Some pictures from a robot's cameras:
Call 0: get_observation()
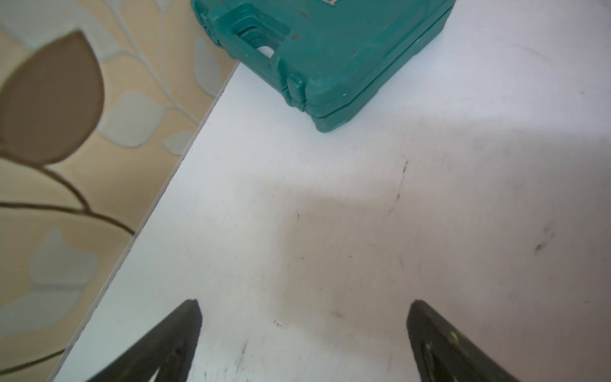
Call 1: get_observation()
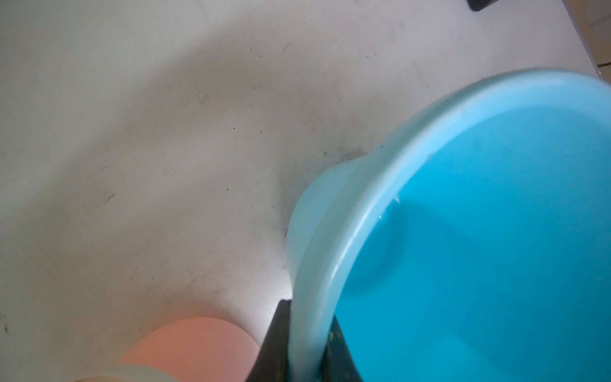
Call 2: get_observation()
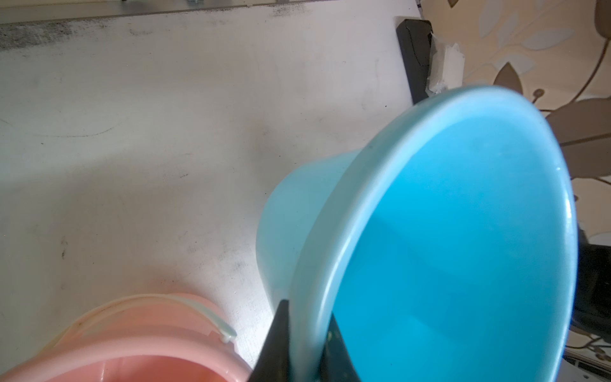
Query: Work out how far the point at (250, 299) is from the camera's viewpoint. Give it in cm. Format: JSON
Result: {"estimate_cm": 33.4}
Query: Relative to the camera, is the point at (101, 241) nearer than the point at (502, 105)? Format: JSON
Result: {"estimate": false}
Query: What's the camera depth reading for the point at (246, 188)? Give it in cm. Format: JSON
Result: {"estimate_cm": 34.6}
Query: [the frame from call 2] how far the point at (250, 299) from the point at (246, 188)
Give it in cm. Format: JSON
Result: {"estimate_cm": 16.3}
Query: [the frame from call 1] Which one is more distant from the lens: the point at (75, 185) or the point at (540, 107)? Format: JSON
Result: {"estimate": "point at (75, 185)"}
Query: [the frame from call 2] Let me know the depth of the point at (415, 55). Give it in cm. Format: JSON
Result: {"estimate_cm": 48.2}
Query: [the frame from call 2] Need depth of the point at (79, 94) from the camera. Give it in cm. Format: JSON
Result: {"estimate_cm": 28.2}
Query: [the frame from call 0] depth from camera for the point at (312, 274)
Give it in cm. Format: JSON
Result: {"estimate_cm": 16.4}
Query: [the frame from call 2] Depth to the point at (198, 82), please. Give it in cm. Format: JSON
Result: {"estimate_cm": 33.6}
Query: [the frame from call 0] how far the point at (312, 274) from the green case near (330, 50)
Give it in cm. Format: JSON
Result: {"estimate_cm": 16.6}
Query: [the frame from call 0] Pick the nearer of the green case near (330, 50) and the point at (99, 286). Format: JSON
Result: {"estimate": "green case near (330, 50)"}
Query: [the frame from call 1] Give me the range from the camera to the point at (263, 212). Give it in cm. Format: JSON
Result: {"estimate_cm": 25.4}
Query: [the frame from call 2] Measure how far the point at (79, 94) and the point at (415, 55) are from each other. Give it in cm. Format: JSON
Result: {"estimate_cm": 60.6}
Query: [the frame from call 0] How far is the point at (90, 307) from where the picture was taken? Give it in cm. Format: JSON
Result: {"estimate_cm": 24.5}
